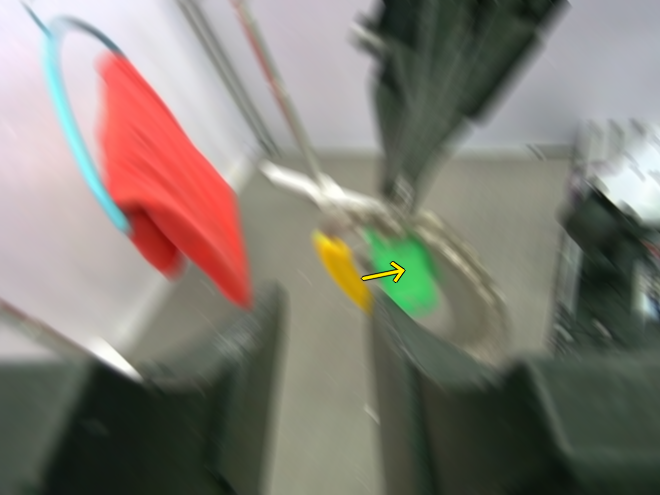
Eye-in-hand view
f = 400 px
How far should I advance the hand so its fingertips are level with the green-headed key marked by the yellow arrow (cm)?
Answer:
2.3cm.
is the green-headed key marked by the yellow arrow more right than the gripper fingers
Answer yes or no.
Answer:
Yes.
